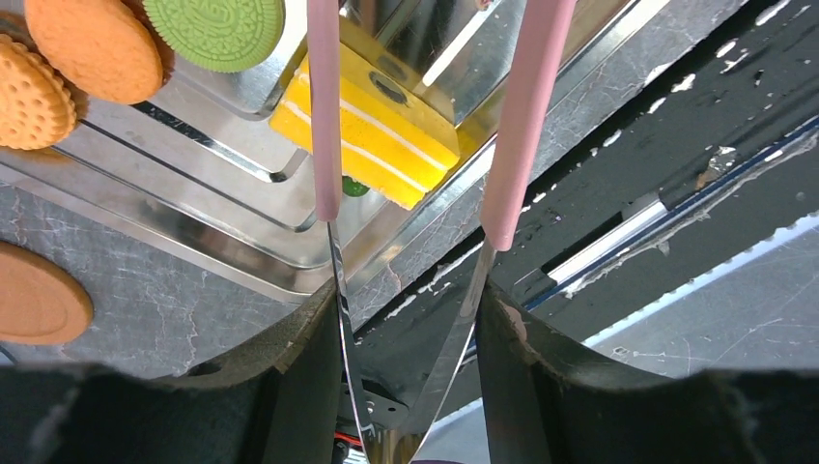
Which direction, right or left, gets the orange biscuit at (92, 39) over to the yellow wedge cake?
right
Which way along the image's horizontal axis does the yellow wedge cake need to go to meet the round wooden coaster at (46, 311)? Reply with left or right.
left
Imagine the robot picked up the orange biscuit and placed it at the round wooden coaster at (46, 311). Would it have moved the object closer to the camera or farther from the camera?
farther
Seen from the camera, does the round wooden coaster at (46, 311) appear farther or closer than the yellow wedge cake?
farther
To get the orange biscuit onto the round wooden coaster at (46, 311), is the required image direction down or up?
down
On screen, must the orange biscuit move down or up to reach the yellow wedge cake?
down
